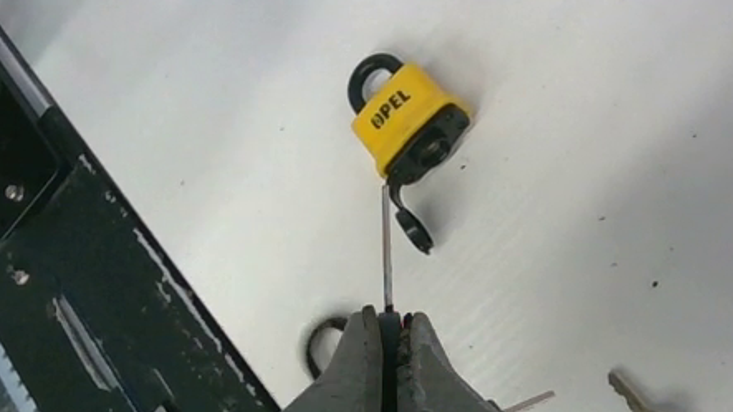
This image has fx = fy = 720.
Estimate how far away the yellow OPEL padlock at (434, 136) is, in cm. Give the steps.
Real size ≈ 4.9 cm
Opposite edges: (375, 165), (471, 119)
Size in pixels = sqrt((471 - 375)^2 + (165 - 119)^2) = 106 px
Depth = focal length * real size / size in pixels = 720 * 4.9 / 106 = 33.3 cm
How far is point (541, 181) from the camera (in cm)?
32.5
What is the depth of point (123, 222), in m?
0.415
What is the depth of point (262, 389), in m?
0.364
